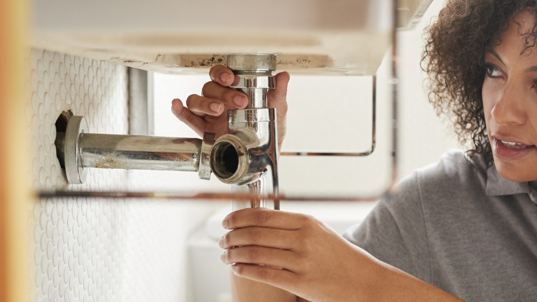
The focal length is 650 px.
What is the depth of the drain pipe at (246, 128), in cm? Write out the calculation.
Endpoints: (246, 54), (251, 206)
True size ~ 13.1 cm
Size in the image = sqrt((251 - 246)**2 + (206 - 54)**2) = 152 px
Distance = focal length * true size / size in the image = 650 * 13.1 / 152 = 56.0 cm
